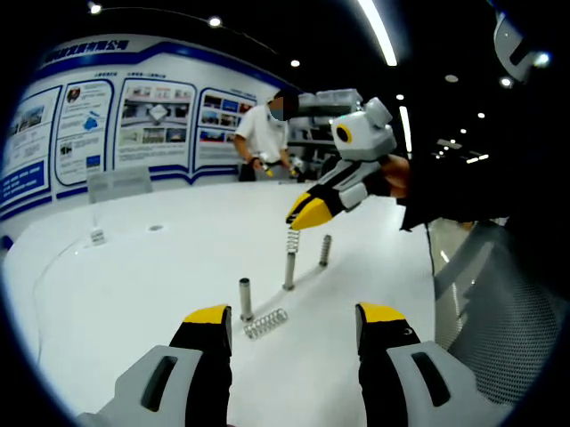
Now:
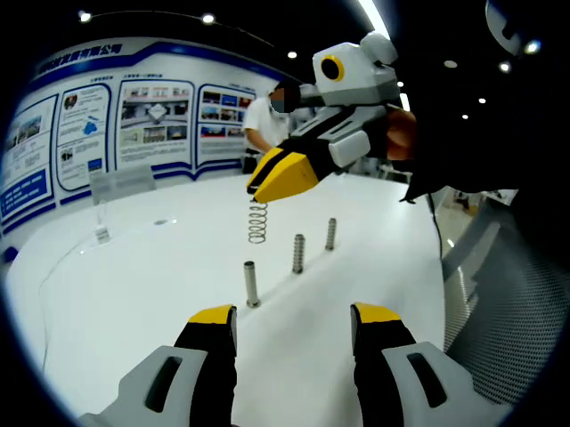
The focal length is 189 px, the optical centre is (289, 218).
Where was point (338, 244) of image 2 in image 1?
[333, 259]
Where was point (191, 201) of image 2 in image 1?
[188, 207]
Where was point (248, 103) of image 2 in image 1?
[248, 109]
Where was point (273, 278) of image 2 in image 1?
[267, 293]
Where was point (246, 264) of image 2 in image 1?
[241, 281]
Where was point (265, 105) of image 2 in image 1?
[264, 112]
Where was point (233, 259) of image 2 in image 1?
[228, 271]
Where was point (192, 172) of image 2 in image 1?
[189, 175]
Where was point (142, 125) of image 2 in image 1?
[142, 125]
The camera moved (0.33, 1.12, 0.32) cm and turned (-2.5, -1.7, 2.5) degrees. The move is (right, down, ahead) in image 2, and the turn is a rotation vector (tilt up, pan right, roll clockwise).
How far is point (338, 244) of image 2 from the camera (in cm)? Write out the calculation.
Same point in image 1: (333, 259)
Lens distortion: small
With the camera's turn undone = (333, 259) rotated by (2.5, 1.7, -2.5) degrees = (340, 249)
Parallax in y = 249 - 244 = 5 px, too small to triangulate
Depth ≈ 35.8 cm
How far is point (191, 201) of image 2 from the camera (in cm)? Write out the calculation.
Same point in image 1: (188, 207)
Lens distortion: too large to triangulate
Depth ≈ 61.0 cm
